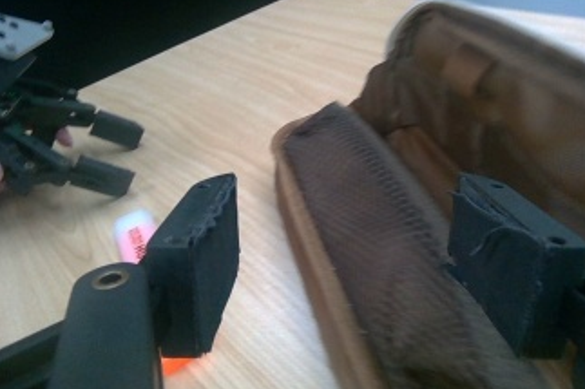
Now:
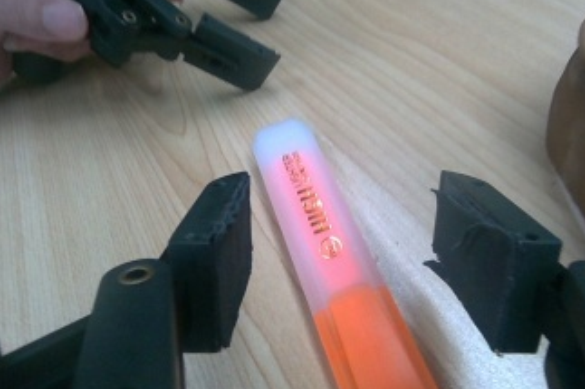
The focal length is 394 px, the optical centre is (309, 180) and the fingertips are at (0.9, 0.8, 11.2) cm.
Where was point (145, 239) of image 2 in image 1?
[46, 298]
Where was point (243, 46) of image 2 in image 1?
[107, 171]
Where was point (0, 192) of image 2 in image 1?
out of view
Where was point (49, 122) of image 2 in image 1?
out of view
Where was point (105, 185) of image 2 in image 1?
[18, 272]
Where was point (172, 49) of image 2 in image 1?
[61, 179]
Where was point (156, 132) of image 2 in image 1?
[55, 233]
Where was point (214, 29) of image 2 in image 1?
[87, 164]
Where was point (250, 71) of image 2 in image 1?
[115, 185]
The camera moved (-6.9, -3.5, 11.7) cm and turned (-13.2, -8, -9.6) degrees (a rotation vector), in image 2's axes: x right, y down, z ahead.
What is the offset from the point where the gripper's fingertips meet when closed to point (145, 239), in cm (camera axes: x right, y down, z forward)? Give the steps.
Match in image 1: (46, 298)
Lens distortion: small
With the camera's turn undone = (46, 298) rotated by (13.2, 8, 9.6) degrees = (118, 163)
Shift in y = 163 - 239 = -76 px
Pixels from centre = 163 - 180 = -17 px
Depth = (focal length × move down - pixels from centre × move ahead) / shift = (394 × (-3.5) - (-17) × 11.7) / (-76) = (-1379 - (-198.9)) / (-76) = -1180.1 / (-76) = 15.5 cm
Right of the camera = (x - centre x) × depth / focal length = (145 - 309) × 15.5 / 394 = -6.5 cm
Down from the camera = (y - centre y) × depth / focal length = (239 - 180) × 15.5 / 394 = 2.3 cm
Offset = (right, down, depth) - fingertips = (-6.5, 2.3, 15.5) - (0.9, 0.8, 11.2) = (-7.4, 1.5, 4.3) cm
Between the fingers? no
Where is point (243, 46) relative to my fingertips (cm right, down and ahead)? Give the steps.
Match in image 1: (107, 171)
Lens distortion: small
With the camera's turn undone = (107, 171) rotated by (13.2, 8, 9.6) degrees = (177, 53)
Shift in x = 177 - 243 = -66 px
Pixels from centre = 177 - 309 = -132 px
Depth = (focal length × move right - pixels from centre × move ahead) / shift = (394 × (-6.9) - (-132) × 11.7) / (-66) = (-2718.6 - (-1544.4)) / (-66) = -1174.2 / (-66) = 17.8 cm
Right of the camera = (x - centre x) × depth / focal length = (243 - 309) × 17.8 / 394 = -3.0 cm
Down from the camera = (y - centre y) × depth / focal length = (46 - 180) × 17.8 / 394 = -6.1 cm
Offset = (right, down, depth) - fingertips = (-3.0, -6.1, 17.8) - (0.9, 0.8, 11.2) = (-3.9, -6.9, 6.6) cm
Between the fingers? no
